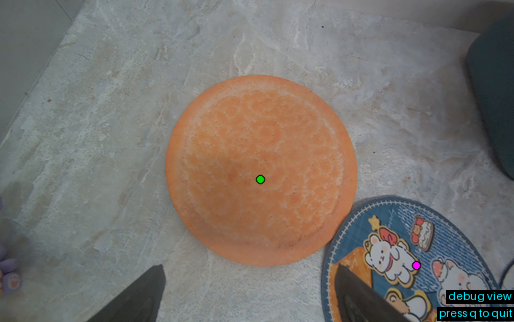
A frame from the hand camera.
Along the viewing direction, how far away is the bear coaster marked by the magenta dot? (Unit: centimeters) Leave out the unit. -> 18.0
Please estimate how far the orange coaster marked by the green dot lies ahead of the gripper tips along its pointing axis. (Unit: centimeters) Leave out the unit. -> 9.9
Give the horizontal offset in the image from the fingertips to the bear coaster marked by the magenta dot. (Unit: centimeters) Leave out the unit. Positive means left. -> -16.6
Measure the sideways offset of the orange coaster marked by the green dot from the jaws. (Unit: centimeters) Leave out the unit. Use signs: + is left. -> -0.9
